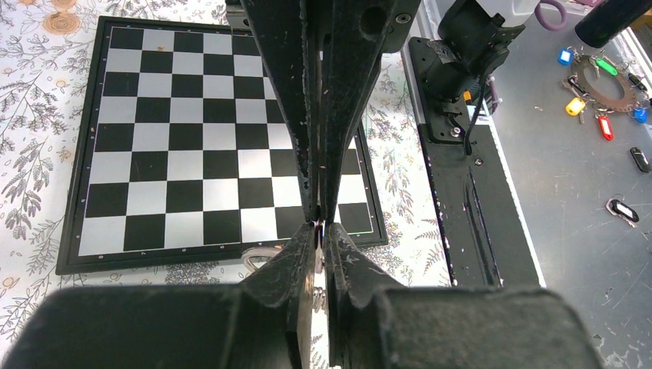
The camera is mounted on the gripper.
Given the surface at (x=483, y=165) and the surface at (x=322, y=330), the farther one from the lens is the surface at (x=483, y=165).
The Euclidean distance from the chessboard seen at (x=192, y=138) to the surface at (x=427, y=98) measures 0.333 m.
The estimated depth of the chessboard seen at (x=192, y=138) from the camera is 0.365 m.
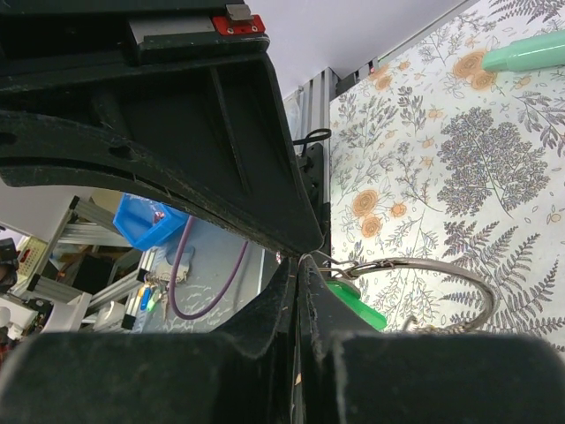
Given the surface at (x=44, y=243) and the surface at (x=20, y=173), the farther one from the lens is the surface at (x=44, y=243).
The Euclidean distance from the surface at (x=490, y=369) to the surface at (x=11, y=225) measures 2.486 m.
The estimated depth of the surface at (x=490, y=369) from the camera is 0.030 m.
